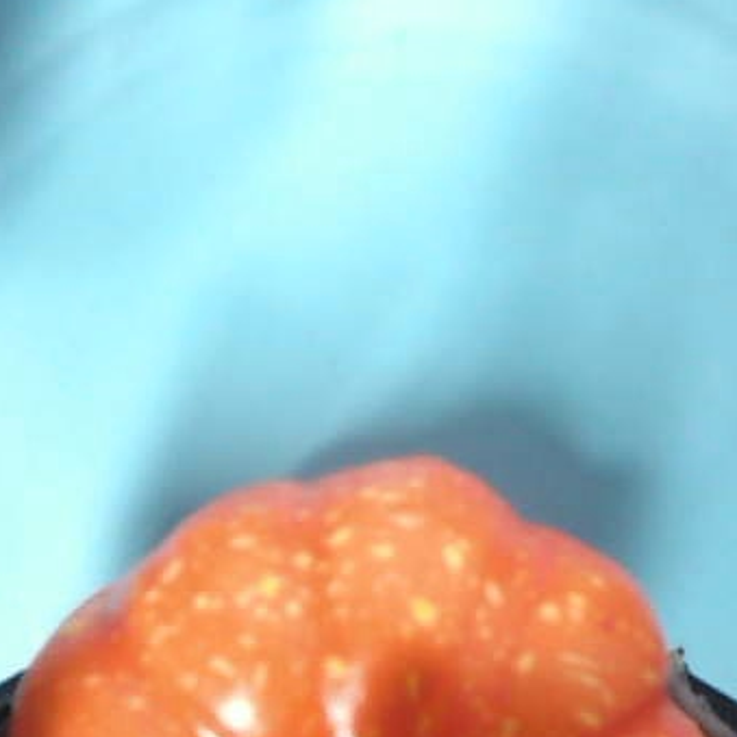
Would you need to slide right to line up with the plate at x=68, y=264?
Answer:
No.
How far does the hand have to reach forward to get level with the plate, in centimeters?
Answer:
3.8
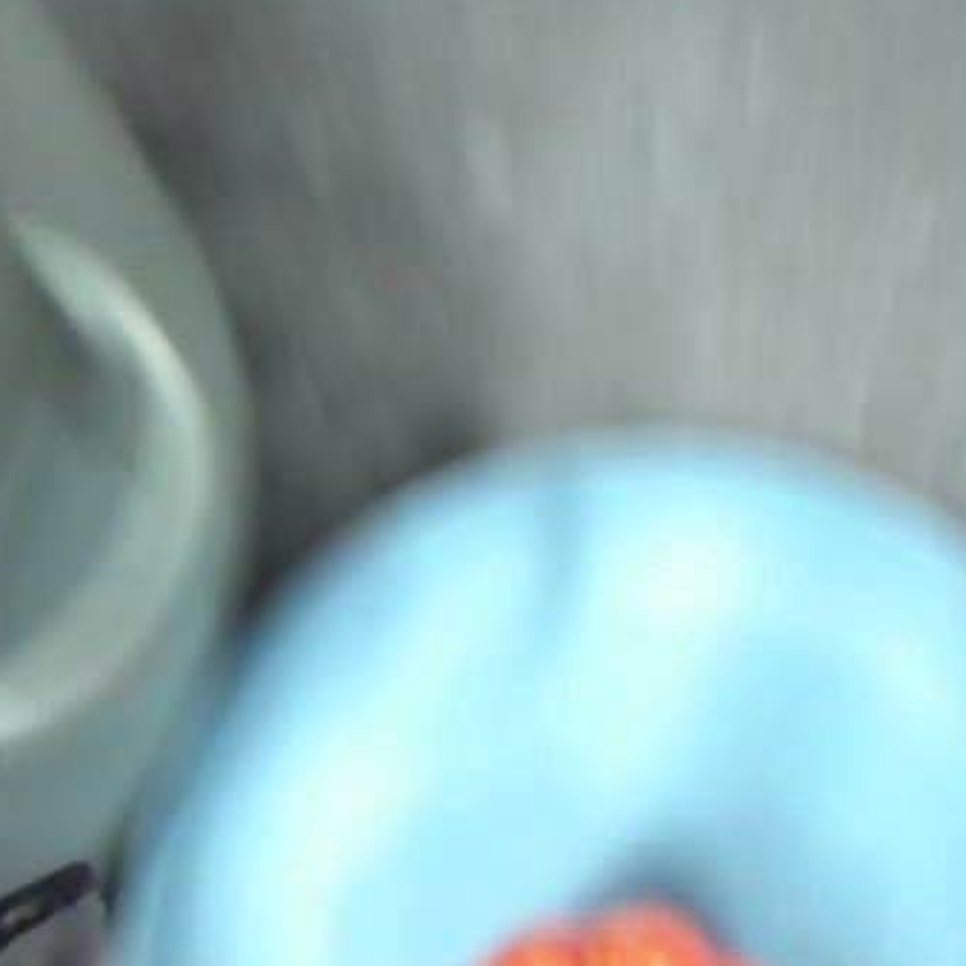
Would you need to slide right to line up with the blue plate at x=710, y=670?
Answer:
Yes.
How far does the hand have to reach forward to get level with the blue plate, in centimeters?
Answer:
14.4
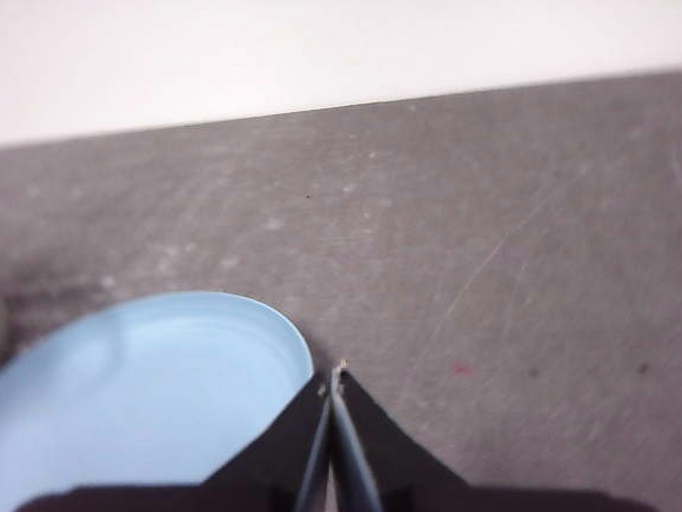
Would you need to slide right to line up with the blue plate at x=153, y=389?
Answer:
No.
How far does the hand have to reach forward to get level with the blue plate, in centimeters?
Answer:
15.9
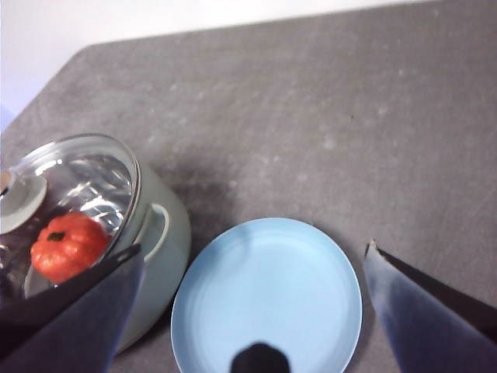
Would you need to slide right to line up with the blue plate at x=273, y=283?
Answer:
Yes.
How far does the hand have to reach forward to get level with the blue plate, in centimeters?
Answer:
21.0
